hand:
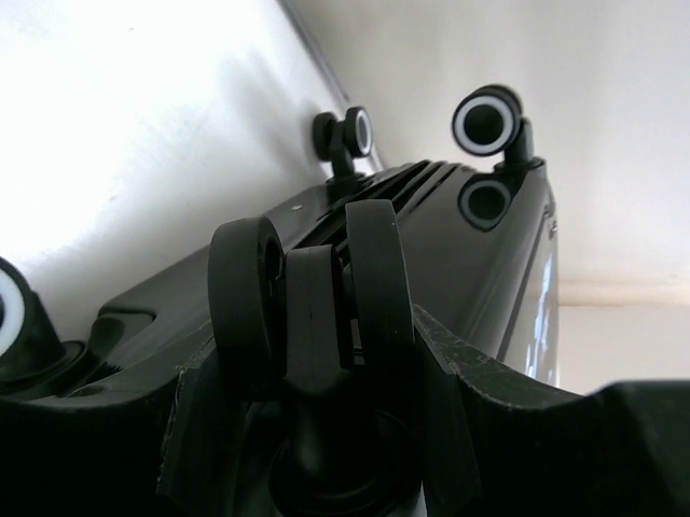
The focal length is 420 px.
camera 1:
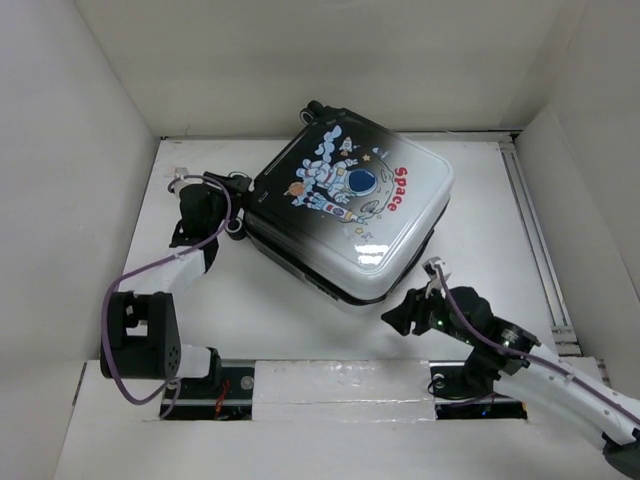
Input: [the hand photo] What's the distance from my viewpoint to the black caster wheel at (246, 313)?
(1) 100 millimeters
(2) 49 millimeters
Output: (1) 100 millimeters
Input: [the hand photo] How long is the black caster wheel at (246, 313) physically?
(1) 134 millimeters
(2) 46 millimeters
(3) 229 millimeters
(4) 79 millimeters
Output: (2) 46 millimeters
